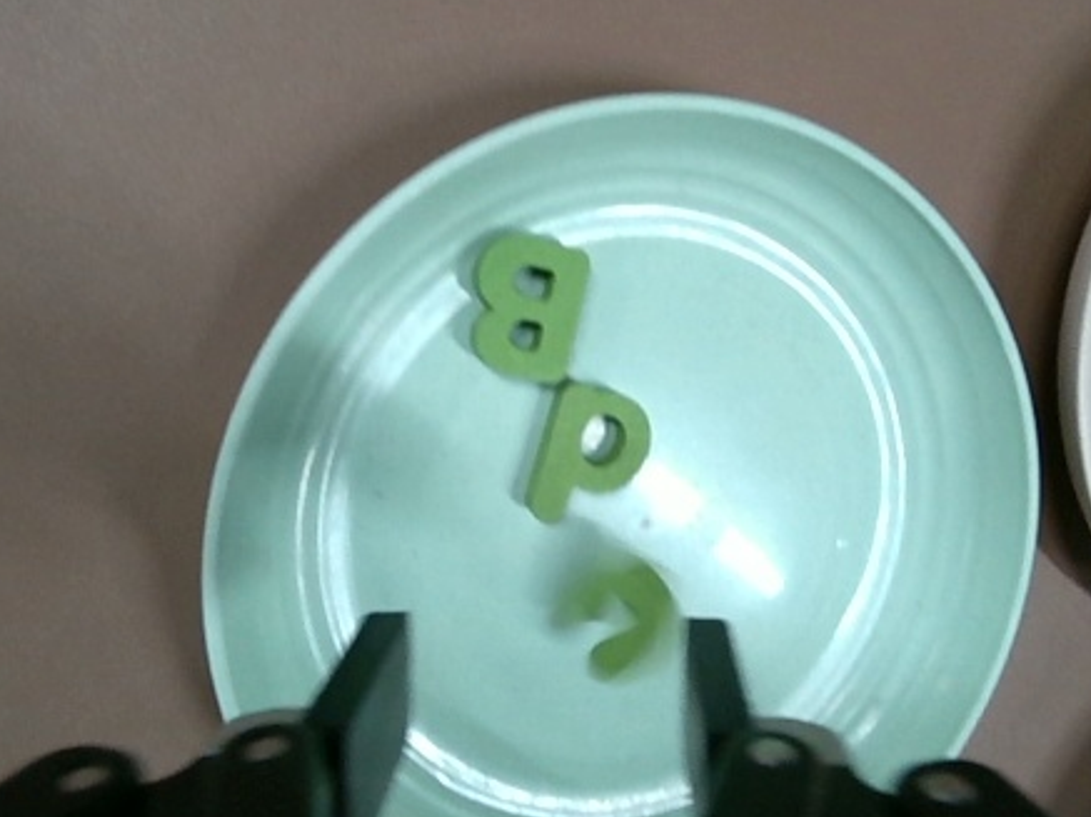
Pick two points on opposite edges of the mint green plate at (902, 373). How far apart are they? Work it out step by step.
Actual size ≈ 19.4 cm
Edges: (220, 706), (994, 300)
Size in pixels = sqrt((994 - 220)^2 + (706 - 300)^2) = 874 px
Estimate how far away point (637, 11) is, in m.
0.228
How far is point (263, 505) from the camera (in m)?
0.193
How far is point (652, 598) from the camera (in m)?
0.235
